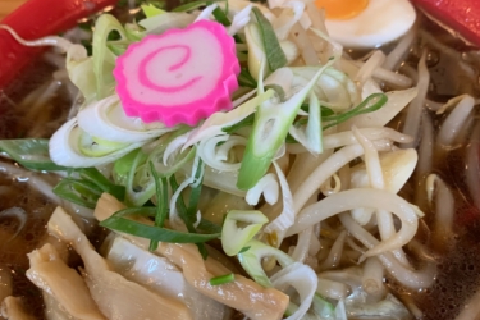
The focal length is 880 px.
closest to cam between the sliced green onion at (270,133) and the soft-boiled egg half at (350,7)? the sliced green onion
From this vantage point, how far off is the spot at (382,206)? approx. 9.8 inches
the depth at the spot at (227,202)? approx. 10.0 inches
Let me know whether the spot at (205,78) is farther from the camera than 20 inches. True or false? false
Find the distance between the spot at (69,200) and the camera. approx. 10.3 inches
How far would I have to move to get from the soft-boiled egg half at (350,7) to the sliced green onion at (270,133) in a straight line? approx. 4.1 inches
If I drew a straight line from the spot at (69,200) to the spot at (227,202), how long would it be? approx. 1.9 inches
